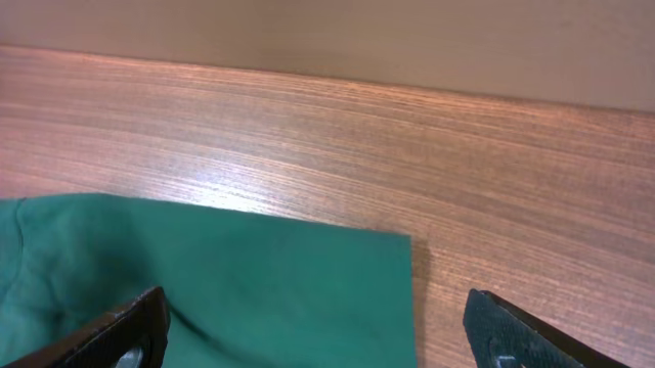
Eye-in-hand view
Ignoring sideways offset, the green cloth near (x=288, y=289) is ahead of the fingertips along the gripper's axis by 146 millimetres.
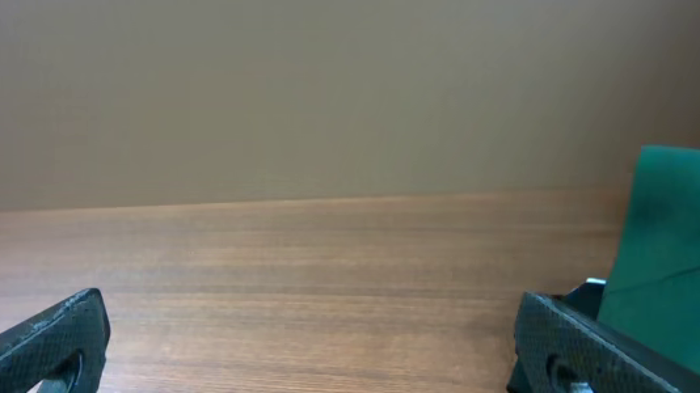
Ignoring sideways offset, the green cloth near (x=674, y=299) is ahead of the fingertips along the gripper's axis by 90 millimetres.
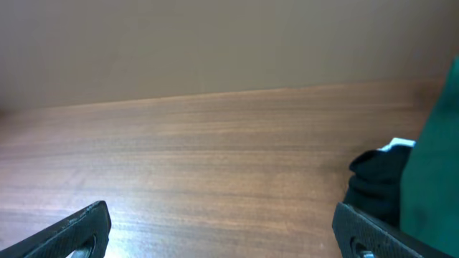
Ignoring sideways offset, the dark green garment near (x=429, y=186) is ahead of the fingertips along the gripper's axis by 87 millimetres.
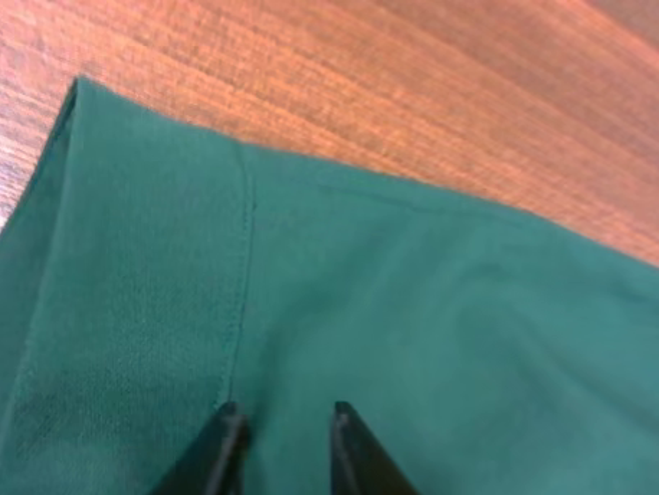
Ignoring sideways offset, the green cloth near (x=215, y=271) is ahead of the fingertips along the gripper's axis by 42 millimetres.
